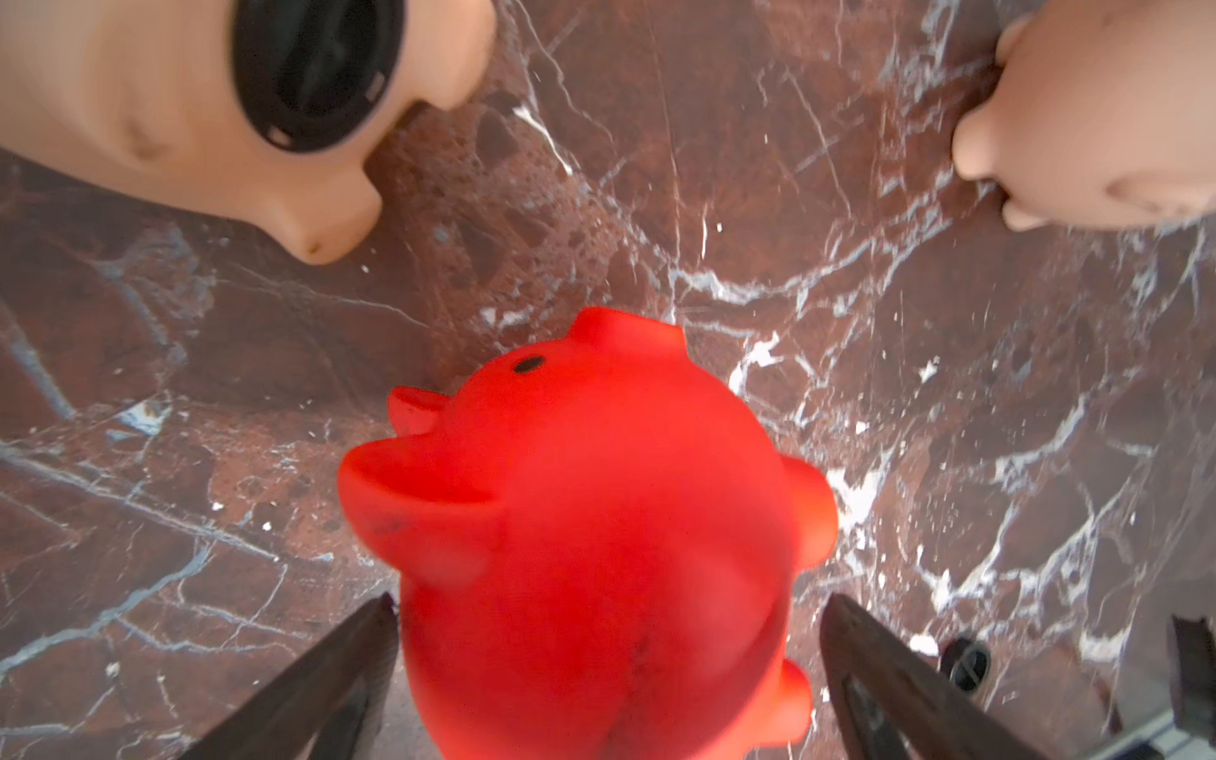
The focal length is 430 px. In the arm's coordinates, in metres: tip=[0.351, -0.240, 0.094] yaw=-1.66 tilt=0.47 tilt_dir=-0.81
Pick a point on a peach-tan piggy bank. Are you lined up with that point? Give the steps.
Peach-tan piggy bank: at (1091, 133)
Spot straight below the gripper: (605, 618)
Offset right in the picture ≈ 0.205 m
Offset up in the picture ≈ 0.128 m
Picture right, in the arm's axes = (cos(yaw), sin(yaw)) = (cos(-1.66), sin(-1.66)) = (-0.089, -0.996)
Picture up, in the arm's axes = (-sin(yaw), cos(yaw)) = (0.996, -0.089)
Move = offset right * picture right + offset up * picture up = 0.205 * (-0.089, -0.996) + 0.128 * (0.996, -0.089) = (0.109, -0.216) m
Goal = tip + move = (0.351, -0.240) + (0.109, -0.216) = (0.460, -0.456) m
Distance to move = sqrt(0.109^2 + (-0.216)^2) = 0.242 m
Lined up (within 0.02 m)? 0.242 >= 0.02, so no
